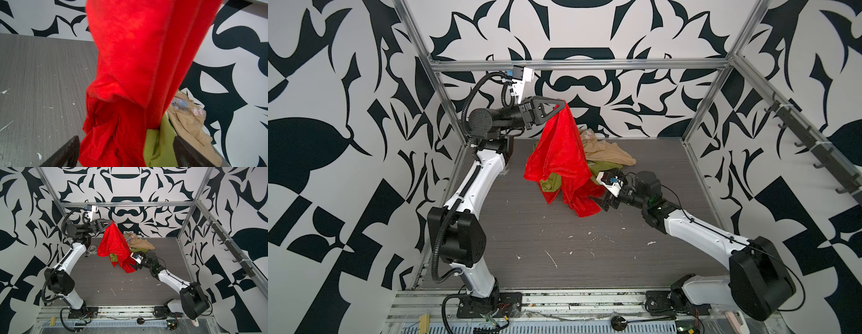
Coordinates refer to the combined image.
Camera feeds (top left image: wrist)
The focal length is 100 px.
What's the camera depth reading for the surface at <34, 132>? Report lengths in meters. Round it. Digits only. 0.22
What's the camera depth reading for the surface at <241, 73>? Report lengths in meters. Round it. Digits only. 0.36
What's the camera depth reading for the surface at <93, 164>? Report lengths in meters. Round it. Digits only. 0.21
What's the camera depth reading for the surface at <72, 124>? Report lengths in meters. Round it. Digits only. 0.26
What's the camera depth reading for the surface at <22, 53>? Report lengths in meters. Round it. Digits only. 0.35
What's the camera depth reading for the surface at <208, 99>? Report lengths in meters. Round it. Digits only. 0.44
